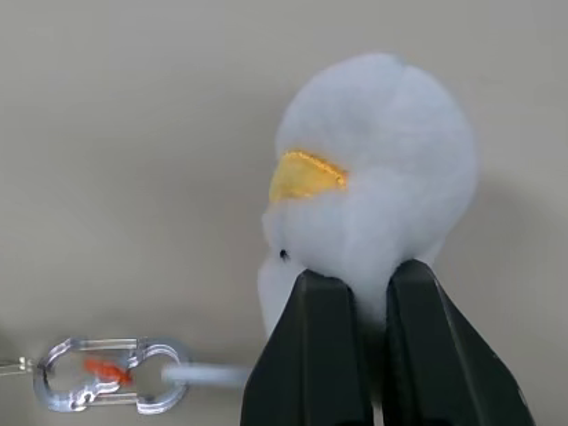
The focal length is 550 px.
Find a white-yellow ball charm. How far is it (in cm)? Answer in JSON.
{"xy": [377, 170], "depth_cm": 8.6}
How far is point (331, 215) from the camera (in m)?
0.083
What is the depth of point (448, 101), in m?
0.091
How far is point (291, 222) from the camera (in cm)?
9.0
